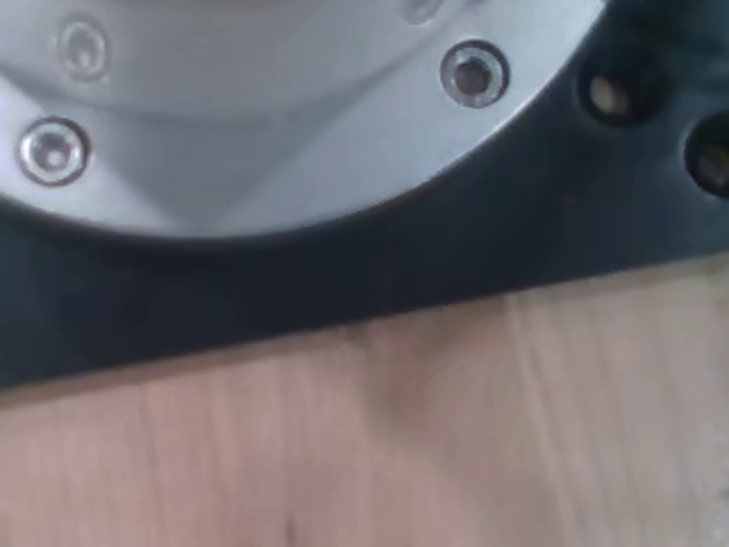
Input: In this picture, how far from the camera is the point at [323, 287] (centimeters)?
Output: About 18.1 centimeters
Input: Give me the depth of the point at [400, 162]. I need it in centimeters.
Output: About 17.3 centimeters
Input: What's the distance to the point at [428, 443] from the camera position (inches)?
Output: About 7.3 inches
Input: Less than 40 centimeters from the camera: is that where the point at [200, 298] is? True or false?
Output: True
